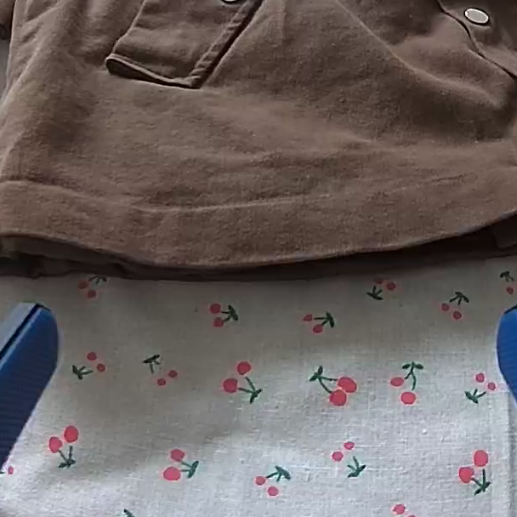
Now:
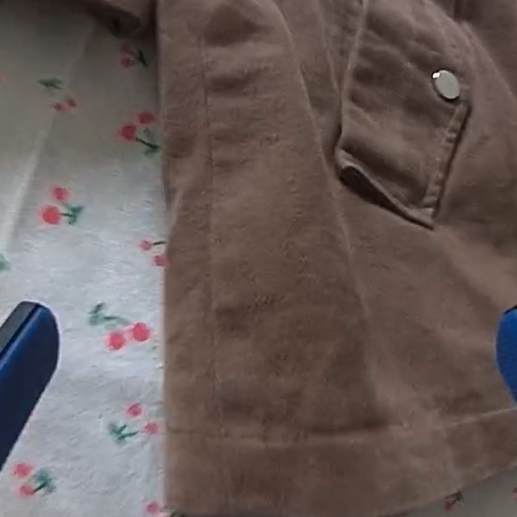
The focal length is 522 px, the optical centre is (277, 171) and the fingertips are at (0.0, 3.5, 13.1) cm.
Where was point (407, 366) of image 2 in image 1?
[114, 167]
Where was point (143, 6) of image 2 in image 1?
[5, 16]
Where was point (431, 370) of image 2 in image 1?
[141, 171]
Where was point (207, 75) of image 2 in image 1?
[22, 36]
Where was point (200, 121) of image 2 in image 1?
[14, 61]
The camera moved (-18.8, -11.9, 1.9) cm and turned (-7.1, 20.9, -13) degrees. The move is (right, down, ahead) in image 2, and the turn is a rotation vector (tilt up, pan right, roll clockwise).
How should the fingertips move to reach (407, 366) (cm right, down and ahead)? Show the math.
Same point in image 1: (114, 167)
Lens distortion: noticeable, but triangulation still works here
With the camera's turn undone = (114, 167) rotated by (7.1, -20.9, 13) degrees = (-122, 23)
Disparity in x = -122 − 407 = -529 px
Pixels from centre = -122 − 277 = -399 px
Depth = (focal length × move right − pixels from centre × move ahead) ÷ disparity = (522 × (-18.8) − (-399) × 1.9) ÷ (-529) = (-9813.6 − (-758.1)) ÷ (-529) = -9055.5 ÷ (-529) = 17.1 cm
Right of the camera ≈ 4.6 cm
Down from the camera ≈ 6.9 cm
From the fingertips = (right, down, depth) − fingertips = (4.6, 6.9, 17.1) − (0.0, 3.5, 13.1) = (4.6, 3.4, 4.0) cm
Is that point where the fingertips would close? no
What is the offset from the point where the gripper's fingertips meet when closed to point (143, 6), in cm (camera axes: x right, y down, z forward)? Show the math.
Same point in image 1: (5, 16)
Lens distortion: too large to triangulate
Estimated depth ≈ 18.4 cm
Right of the camera ≈ -5.0 cm
Down from the camera ≈ -6.2 cm
From the fingertips = (right, down, depth) − fingertips = (-5.0, -6.2, 18.4) − (0.0, 3.5, 13.1) = (-5.0, -9.7, 5.3) cm
Is that point where the fingertips would close? no
